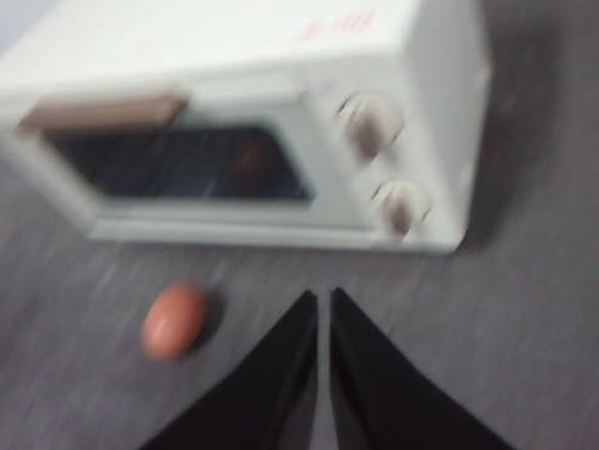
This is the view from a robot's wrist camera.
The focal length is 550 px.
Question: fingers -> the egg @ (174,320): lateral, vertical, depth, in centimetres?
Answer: left by 11 cm / down by 18 cm / forward by 25 cm

